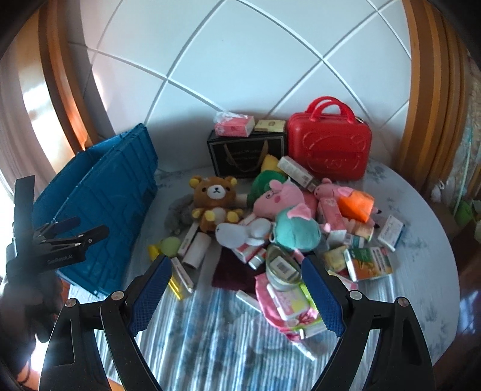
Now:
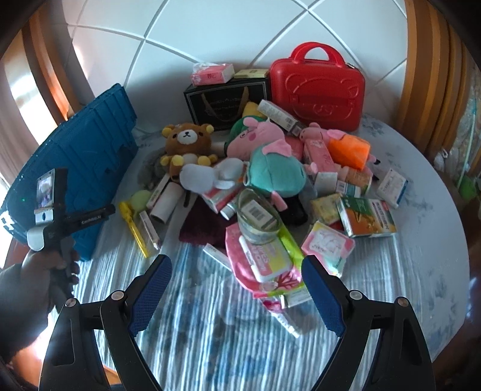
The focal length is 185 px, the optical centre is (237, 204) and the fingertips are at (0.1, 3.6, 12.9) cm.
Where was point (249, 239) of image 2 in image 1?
[275, 287]
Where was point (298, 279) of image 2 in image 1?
[314, 317]
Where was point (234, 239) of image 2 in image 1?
[263, 287]
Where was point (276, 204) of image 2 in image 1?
[296, 258]
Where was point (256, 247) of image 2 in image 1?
[281, 293]
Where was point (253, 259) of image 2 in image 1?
[279, 303]
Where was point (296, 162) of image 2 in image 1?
[314, 224]
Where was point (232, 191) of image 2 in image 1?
[260, 246]
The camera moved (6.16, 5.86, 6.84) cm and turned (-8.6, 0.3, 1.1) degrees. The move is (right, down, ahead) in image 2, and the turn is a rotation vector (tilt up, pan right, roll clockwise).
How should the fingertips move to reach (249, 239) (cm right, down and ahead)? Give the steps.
Match in image 1: (275, 287)
Lens distortion: too large to triangulate
Depth ≈ 30.4 cm
Right of the camera = (x − centre x) × depth ÷ focal length = (249 − 237) × 30.4 ÷ 185 = 2.0 cm
Down from the camera = (y − centre y) × depth ÷ focal length = (239 − 204) × 30.4 ÷ 185 = 5.8 cm
From the fingertips = (right, down, depth) − fingertips = (2.0, 5.8, 30.4) − (0.1, 3.6, 12.9) = (1.9, 2.2, 17.5) cm
Between the fingers? no
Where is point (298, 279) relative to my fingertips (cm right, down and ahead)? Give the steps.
Match in image 1: (314, 317)
Lens distortion: too large to triangulate
Depth ≈ 26.2 cm
Right of the camera ≈ 9.4 cm
Down from the camera ≈ 11.8 cm
From the fingertips = (right, down, depth) − fingertips = (9.4, 11.8, 26.2) − (0.1, 3.6, 12.9) = (9.3, 8.2, 13.3) cm
Between the fingers? no
